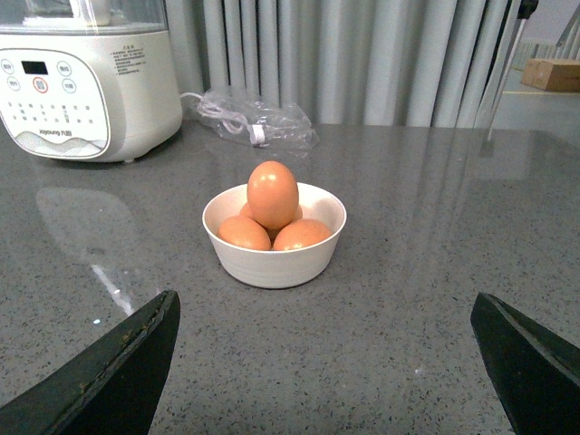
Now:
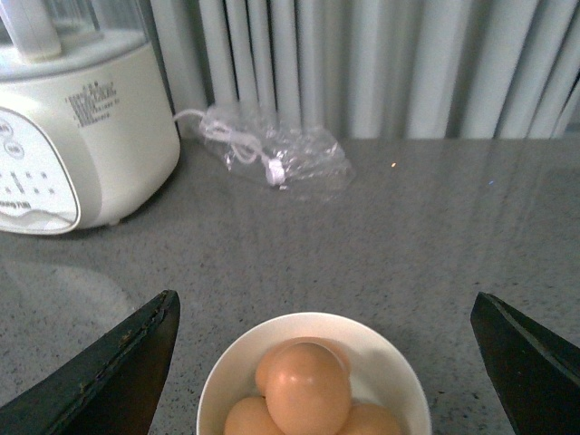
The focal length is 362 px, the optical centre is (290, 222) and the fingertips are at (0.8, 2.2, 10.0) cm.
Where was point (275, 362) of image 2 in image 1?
[252, 175]
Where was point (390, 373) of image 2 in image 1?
[327, 208]
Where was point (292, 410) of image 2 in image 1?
[262, 196]
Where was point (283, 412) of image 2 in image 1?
[256, 200]
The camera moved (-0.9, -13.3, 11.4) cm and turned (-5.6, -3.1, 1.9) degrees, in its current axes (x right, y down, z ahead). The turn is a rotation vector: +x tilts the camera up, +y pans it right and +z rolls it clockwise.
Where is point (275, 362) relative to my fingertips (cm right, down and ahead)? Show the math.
Same point in image 1: (252, 175)
Lens distortion: small
Without the rotation = (252, 175) rotated by (5.6, 3.1, -1.9) degrees = (269, 140)
Disparity in y = 140 - 362 = -222 px
Pixels from centre = 140 - 222 = -82 px
Depth = (focal length · move down - pixels from centre · move ahead) / disparity = (362 · (-13.3) - (-82) · 11.4) / (-222) = (-4814.6 - (-934.8)) / (-222) = -3879.8 / (-222) = 17.5 cm
Right of the camera ≈ -0.8 cm
Down from the camera ≈ 6.9 cm
From the fingertips = (right, down, depth) - fingertips = (-0.8, 6.9, 17.5) - (0.8, 2.2, 10.0) = (-1.6, 4.7, 7.5) cm
Between the fingers? no
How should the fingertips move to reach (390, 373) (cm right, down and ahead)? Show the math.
Same point in image 1: (327, 208)
Lens distortion: small
Without the rotation = (327, 208) rotated by (5.6, 3.1, -1.9) degrees = (346, 171)
Disparity in y = 171 - 373 = -202 px
Pixels from centre = 171 - 222 = -51 px
Depth = (focal length · move down - pixels from centre · move ahead) / disparity = (362 · (-13.3) - (-51) · 11.4) / (-202) = (-4814.6 - (-581.4)) / (-202) = -4233.2 / (-202) = 21.0 cm
Right of the camera = (x - centre x) · depth / focal length = (390 - 290) · 21.0 / 362 = 5.8 cm
Down from the camera = (y - centre y) · depth / focal length = (373 - 222) · 21.0 / 362 = 8.8 cm
From the fingertips = (right, down, depth) - fingertips = (5.8, 8.8, 21.0) - (0.8, 2.2, 10.0) = (5.0, 6.6, 11.0) cm
Between the fingers? no
